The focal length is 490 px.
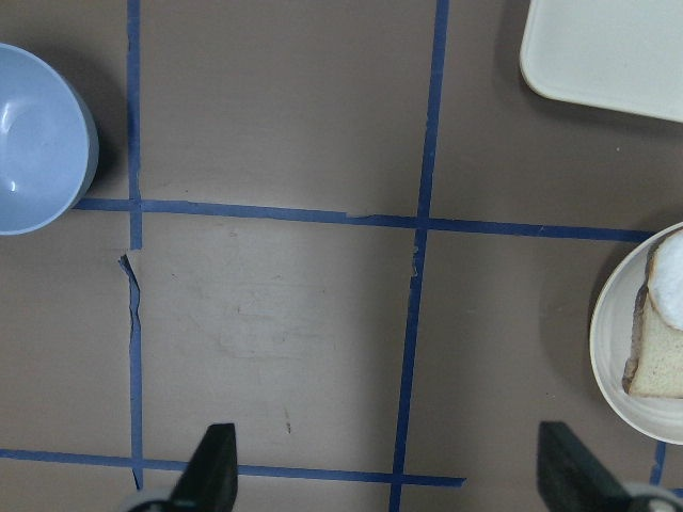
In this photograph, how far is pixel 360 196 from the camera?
1.348 ft

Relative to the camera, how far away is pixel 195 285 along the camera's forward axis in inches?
16.67

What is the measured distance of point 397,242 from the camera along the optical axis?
41.8 centimetres

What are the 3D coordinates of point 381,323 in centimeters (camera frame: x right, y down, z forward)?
(3.2, 5.7, 43.0)

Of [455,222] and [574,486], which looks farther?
[455,222]

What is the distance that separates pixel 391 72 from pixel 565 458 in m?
0.334

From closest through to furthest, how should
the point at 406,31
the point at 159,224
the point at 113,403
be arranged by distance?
the point at 406,31, the point at 159,224, the point at 113,403

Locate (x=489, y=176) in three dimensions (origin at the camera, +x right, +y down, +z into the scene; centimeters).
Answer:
(11.9, -6.7, 40.8)

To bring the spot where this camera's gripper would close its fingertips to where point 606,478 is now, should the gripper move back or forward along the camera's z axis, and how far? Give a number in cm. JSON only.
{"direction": "back", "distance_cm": 4.7}

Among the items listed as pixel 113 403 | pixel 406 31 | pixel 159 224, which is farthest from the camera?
pixel 113 403

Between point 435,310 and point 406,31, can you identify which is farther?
point 435,310

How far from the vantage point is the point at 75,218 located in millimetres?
413

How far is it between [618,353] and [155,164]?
423 mm

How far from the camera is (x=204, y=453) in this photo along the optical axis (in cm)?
12.7

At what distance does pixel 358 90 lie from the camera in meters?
0.396

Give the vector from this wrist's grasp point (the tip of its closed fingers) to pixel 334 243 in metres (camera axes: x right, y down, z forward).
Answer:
(-0.021, -0.070, 0.257)

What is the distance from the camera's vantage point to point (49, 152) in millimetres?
397

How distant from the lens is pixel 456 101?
0.398 metres

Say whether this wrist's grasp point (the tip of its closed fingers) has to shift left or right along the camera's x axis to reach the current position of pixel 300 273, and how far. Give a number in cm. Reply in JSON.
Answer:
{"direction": "left", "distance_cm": 5.0}

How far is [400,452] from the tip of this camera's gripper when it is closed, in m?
0.318

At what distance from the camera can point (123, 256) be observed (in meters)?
0.419

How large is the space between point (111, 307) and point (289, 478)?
0.222 metres

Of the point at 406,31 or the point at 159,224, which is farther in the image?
the point at 159,224

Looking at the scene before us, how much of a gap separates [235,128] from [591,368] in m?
0.370

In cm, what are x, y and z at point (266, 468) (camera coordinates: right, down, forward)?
(-7.2, 19.4, 45.4)

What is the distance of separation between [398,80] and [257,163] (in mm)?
131

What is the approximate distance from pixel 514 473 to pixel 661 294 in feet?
0.668
